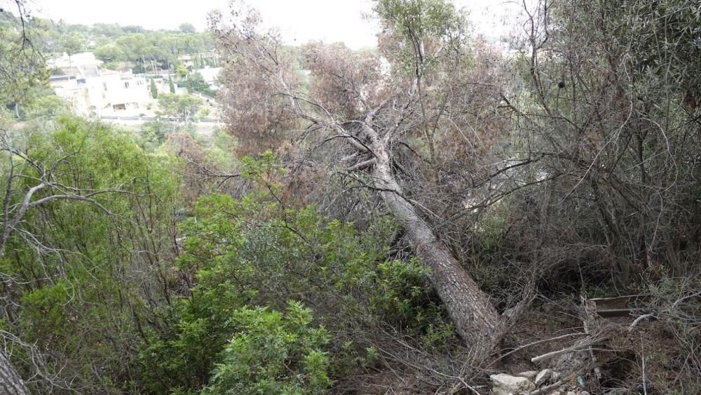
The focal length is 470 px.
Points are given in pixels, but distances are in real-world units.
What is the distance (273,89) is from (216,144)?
8752mm

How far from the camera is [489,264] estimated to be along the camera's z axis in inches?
241

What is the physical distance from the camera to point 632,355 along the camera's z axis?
3693 mm

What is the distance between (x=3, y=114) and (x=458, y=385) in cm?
639

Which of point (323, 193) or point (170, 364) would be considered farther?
point (323, 193)

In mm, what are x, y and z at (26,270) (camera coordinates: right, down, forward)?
(-3065, 691, 4453)

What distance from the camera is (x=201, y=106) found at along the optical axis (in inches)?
1107

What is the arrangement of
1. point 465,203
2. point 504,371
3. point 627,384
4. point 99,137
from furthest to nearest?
point 465,203, point 99,137, point 504,371, point 627,384

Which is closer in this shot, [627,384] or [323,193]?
[627,384]

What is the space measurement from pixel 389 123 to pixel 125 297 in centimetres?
625

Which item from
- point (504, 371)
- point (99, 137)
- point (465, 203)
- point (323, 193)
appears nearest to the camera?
point (504, 371)

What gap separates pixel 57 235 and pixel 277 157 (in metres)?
5.58

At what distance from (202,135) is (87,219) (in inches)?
679

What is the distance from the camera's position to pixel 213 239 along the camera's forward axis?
5.07 meters

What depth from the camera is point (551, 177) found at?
4668mm

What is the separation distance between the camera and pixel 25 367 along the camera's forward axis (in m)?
4.07

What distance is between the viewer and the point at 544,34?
5.23m

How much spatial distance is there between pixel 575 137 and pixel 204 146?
1556 centimetres

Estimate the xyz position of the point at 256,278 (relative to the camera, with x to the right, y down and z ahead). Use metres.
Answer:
(-0.97, 0.83, 4.84)

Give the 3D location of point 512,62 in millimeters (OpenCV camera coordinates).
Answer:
(2249, -1866, 6516)

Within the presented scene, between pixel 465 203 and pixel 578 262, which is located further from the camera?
pixel 465 203

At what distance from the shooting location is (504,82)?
7.03 meters

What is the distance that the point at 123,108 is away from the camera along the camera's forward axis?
29672 mm
